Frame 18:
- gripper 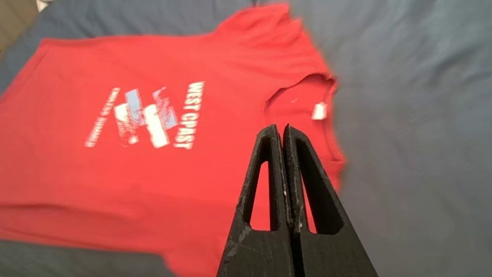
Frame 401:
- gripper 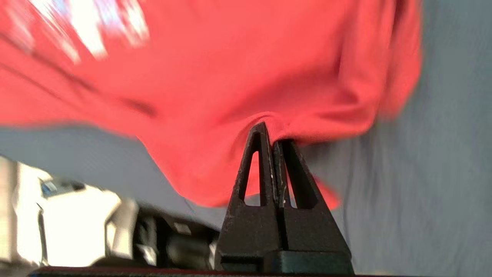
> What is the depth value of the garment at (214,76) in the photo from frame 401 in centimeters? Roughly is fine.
19
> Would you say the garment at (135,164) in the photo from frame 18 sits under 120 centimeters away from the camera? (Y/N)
Y
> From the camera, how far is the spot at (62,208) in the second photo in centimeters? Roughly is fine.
109
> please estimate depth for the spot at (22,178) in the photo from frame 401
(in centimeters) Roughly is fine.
114
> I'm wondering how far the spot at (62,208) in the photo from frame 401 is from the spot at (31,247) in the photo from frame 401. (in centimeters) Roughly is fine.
33
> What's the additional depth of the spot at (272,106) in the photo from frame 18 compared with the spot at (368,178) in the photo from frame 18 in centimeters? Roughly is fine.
8
